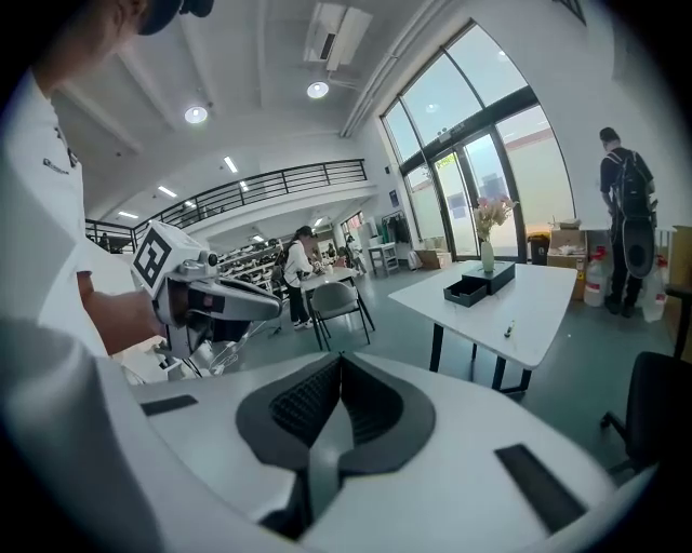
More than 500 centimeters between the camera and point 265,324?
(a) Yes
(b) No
b
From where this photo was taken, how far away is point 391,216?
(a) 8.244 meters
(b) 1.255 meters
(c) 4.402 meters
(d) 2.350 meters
c
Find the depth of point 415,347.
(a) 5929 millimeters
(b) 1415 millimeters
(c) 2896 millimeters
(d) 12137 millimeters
b
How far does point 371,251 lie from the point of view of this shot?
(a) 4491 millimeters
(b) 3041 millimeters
a
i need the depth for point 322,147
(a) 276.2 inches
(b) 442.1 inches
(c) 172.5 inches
c
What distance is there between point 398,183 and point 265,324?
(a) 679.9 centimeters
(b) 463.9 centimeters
b
